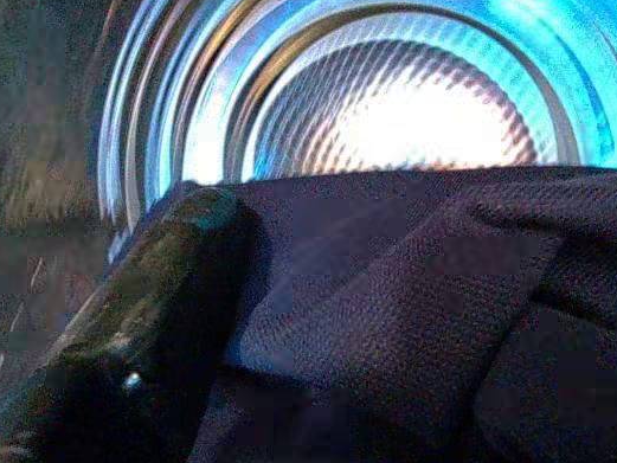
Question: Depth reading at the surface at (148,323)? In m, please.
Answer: approximately 0.062 m

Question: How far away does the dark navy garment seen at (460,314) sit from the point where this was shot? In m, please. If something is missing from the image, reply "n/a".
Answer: approximately 0.062 m

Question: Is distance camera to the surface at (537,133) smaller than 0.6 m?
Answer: yes

